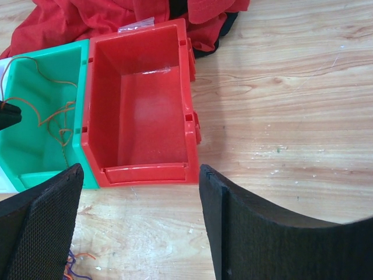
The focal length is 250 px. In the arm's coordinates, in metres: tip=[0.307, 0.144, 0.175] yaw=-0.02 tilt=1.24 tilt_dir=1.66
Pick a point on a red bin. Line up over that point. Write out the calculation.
Red bin: pixel (151, 110)
Where the gripper would land: (187, 201)
Offset right in the picture ≈ -0.041 m
Offset up in the picture ≈ 0.120 m
Picture right, in the arm's axes = (cos(yaw), sin(yaw)) = (cos(-0.02), sin(-0.02)) = (1.000, -0.020)
Picture up, in the arm's axes = (-sin(yaw), cos(yaw)) = (0.020, 1.000)
Move = offset right * picture right + offset up * picture up = -0.041 * (1.000, -0.020) + 0.120 * (0.020, 1.000) = (-0.039, 0.121) m
Target = tip + move = (0.307, 0.144) + (-0.039, 0.121) = (0.268, 0.265) m
Distance to move = sqrt((-0.039)^2 + 0.121^2) = 0.127 m
Already lined up (within 0.02 m)? 0.127 >= 0.02, so no
